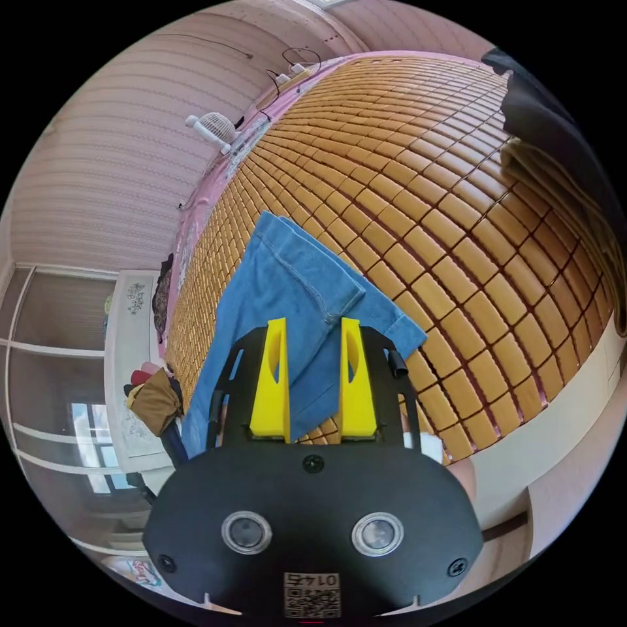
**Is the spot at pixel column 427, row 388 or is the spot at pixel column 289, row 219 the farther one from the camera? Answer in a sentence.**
The spot at pixel column 289, row 219 is the more distant one.

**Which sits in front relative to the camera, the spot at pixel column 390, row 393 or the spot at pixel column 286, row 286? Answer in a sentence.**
That's the spot at pixel column 390, row 393.

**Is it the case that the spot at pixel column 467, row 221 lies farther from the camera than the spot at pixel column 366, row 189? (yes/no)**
No

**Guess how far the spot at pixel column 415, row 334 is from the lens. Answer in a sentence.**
The spot at pixel column 415, row 334 sits about 4.8 inches away.

